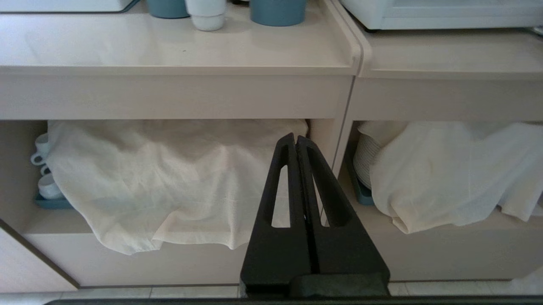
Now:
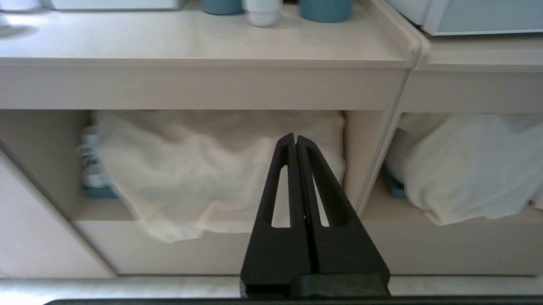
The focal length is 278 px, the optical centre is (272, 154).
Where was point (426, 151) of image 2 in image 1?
[390, 158]
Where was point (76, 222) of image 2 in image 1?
[28, 235]
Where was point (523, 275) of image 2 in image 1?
[496, 279]
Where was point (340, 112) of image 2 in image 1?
[303, 118]
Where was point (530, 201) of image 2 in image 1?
[498, 207]
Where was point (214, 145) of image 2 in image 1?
[169, 154]
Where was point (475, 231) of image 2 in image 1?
[444, 238]
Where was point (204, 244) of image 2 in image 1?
[167, 255]
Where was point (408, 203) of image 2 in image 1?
[376, 210]
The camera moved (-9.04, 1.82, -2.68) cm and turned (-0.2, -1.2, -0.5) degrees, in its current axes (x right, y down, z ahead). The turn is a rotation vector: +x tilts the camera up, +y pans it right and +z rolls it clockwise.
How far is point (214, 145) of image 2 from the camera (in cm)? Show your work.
Match in image 1: (169, 154)
Lens distortion: small
Without the rotation = (169, 154) rotated by (0.2, 1.2, 0.5) degrees = (176, 152)
Disparity in x = 176 - 214 = -38 px
Pixels from centre = 176 - 272 = -96 px
Depth = (focal length * move right - pixels from centre * move ahead) / disparity = (278 * (-9.04) - (-96) * (-2.68)) / (-38) = (-2513.12 - 257.28) / (-38) = -2770.4 / (-38) = 72.9 cm
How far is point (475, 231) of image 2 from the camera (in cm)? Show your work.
Match in image 1: (444, 238)
Lens distortion: small
Without the rotation = (444, 238) rotated by (0.2, 1.2, 0.5) degrees = (451, 240)
Disparity in x = 451 - 475 = -24 px
Pixels from centre = 451 - 272 = 179 px
Depth = (focal length * move right - pixels from centre * move ahead) / disparity = (278 * (-9.04) - 179 * (-2.68)) / (-24) = (-2513.12 - (-479.72)) / (-24) = -2033.4 / (-24) = 84.7 cm
